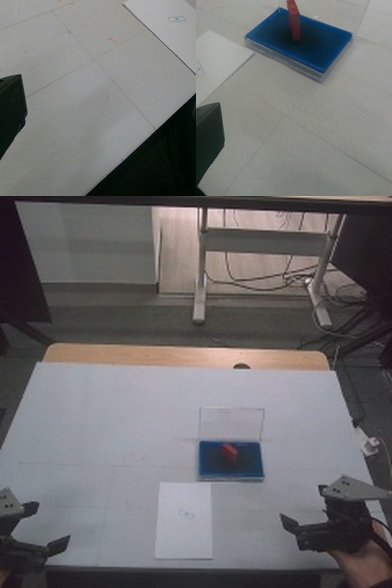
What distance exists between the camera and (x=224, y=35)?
28.8 centimetres

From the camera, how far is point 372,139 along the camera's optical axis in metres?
0.183

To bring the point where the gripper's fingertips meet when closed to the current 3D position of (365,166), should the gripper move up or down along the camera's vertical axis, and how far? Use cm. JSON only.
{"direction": "down", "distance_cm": 5.7}

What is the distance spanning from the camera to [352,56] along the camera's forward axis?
9.75 inches

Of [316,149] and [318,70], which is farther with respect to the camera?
[318,70]

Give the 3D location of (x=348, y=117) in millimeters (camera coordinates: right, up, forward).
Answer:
(61, -21, 198)

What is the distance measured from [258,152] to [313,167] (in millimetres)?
58

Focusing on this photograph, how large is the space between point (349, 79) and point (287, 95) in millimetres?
81

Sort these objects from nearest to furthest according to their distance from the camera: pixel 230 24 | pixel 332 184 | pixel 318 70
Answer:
1. pixel 332 184
2. pixel 318 70
3. pixel 230 24

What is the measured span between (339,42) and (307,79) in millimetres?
69

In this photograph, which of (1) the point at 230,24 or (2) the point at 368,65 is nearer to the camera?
(2) the point at 368,65

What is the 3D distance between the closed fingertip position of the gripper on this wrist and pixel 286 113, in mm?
95

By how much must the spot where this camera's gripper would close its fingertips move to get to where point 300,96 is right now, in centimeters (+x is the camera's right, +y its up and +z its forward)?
(-0.1, 1.0, 10.4)

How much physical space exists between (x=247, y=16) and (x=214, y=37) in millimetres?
69

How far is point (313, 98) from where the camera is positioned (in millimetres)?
214

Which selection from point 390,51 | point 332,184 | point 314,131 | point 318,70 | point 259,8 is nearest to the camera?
point 332,184

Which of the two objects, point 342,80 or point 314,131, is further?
point 342,80

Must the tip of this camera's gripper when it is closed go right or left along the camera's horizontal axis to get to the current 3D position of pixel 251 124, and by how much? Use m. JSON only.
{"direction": "left", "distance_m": 0.057}

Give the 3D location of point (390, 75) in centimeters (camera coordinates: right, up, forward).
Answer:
(12.3, 2.9, 22.6)

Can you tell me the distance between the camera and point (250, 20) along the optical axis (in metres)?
0.305

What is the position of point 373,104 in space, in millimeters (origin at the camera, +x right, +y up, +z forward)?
(92, -8, 205)

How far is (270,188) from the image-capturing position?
0.164m

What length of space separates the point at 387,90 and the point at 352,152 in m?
0.092

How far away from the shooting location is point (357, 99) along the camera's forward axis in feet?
0.689

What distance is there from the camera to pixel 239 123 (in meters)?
0.202

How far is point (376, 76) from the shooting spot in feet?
0.744

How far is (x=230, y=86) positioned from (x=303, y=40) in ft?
0.384
